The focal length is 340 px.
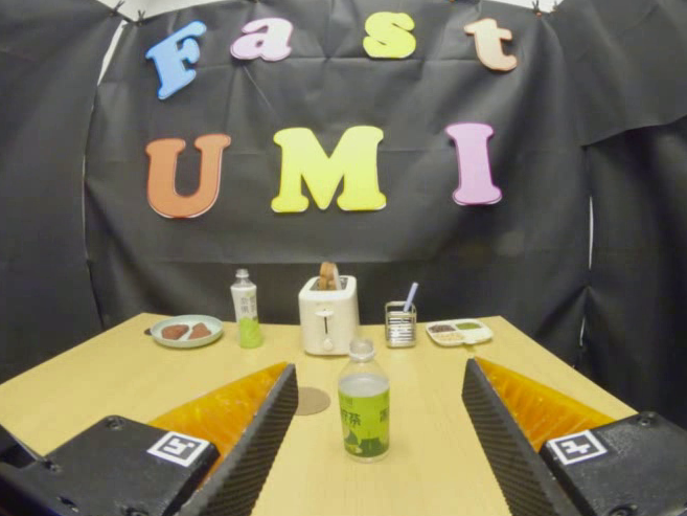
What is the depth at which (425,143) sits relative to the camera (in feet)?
3.087

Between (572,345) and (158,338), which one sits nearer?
(158,338)

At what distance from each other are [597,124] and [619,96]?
0.149 m

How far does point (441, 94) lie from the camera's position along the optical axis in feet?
3.016

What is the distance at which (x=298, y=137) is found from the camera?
3.130 ft

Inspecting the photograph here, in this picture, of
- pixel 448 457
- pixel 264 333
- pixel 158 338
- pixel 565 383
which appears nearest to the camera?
pixel 448 457

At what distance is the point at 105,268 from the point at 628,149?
1.767 m

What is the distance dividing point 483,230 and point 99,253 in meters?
1.312

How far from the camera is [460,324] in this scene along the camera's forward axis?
0.800 metres

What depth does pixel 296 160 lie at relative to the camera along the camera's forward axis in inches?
37.78

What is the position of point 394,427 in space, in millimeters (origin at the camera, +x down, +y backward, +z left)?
(286, -430, -65)

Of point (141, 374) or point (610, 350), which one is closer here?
point (141, 374)

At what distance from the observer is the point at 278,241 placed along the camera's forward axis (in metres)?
0.976

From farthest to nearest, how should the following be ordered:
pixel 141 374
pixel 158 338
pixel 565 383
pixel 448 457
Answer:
pixel 158 338
pixel 141 374
pixel 565 383
pixel 448 457

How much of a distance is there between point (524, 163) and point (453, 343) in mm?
694

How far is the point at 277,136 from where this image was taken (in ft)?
3.128

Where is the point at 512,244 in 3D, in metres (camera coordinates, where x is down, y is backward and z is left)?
(-0.040, -0.951, -0.522)

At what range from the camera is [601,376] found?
2.659 feet

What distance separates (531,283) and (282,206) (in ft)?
2.688

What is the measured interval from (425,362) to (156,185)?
0.990 meters

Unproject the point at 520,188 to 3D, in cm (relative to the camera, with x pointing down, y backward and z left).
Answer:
(-24.2, -93.5, -55.3)

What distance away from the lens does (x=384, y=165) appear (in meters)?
0.953

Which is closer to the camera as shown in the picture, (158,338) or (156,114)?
(158,338)
